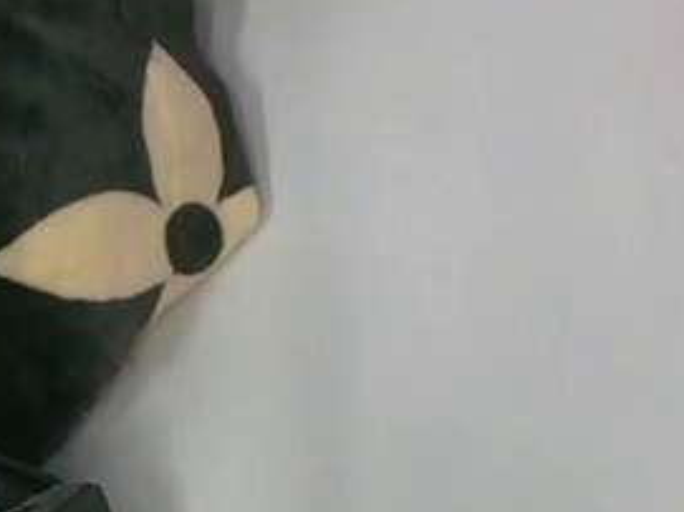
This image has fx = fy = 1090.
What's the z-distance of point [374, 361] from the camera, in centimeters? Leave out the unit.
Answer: 44.3
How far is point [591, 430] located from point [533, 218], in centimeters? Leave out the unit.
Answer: 9.3
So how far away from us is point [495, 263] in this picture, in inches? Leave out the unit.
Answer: 17.5
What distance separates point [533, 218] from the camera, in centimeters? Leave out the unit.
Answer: 44.6
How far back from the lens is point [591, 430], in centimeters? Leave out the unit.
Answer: 40.3
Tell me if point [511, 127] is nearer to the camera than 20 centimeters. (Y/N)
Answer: N
